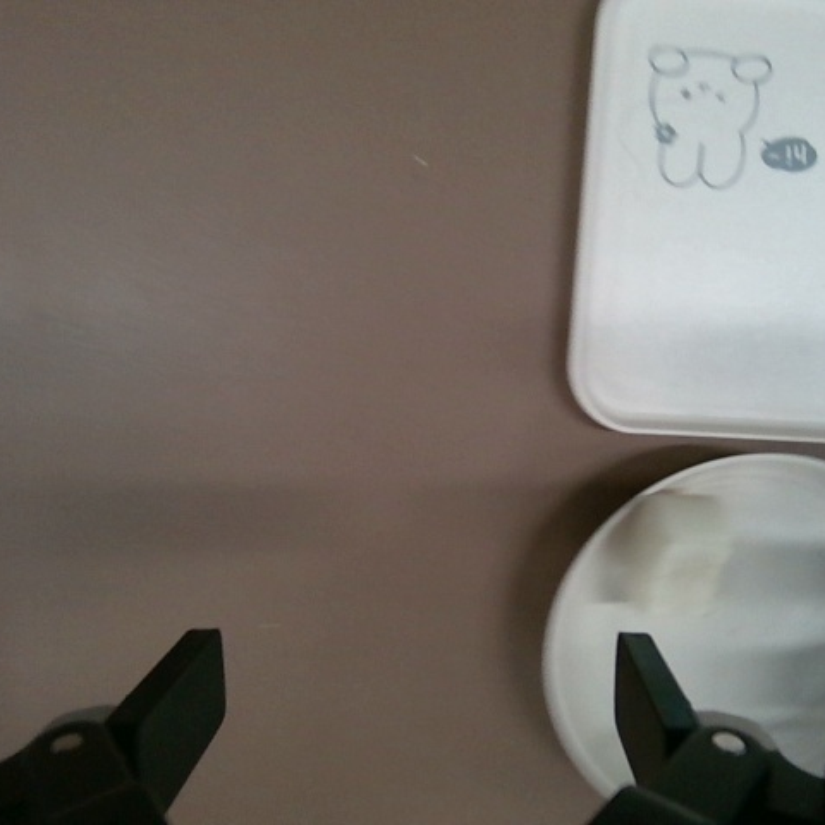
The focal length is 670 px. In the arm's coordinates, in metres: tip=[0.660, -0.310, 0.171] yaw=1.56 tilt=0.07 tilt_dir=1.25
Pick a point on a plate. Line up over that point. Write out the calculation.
Plate: pixel (815, 586)
Where the gripper would land: (416, 504)
Offset right in the picture ≈ 0.214 m
Offset up in the picture ≈ -0.054 m
Picture right, in the arm's axes = (cos(yaw), sin(yaw)) = (cos(1.56), sin(1.56)) = (0.011, 1.000)
Picture up, in the arm's axes = (-sin(yaw), cos(yaw)) = (-1.000, 0.011)
Move = offset right × picture right + offset up × picture up = 0.214 × (0.011, 1.000) + (-0.054) × (-1.000, 0.011) = (0.056, 0.213) m
New position = tip + move = (0.660, -0.310) + (0.056, 0.213) = (0.716, -0.097) m
Distance to move = √(0.056² + 0.213²) = 0.220 m
Lined up before the move (within 0.02 m)? 0.220 ≥ 0.02, so no
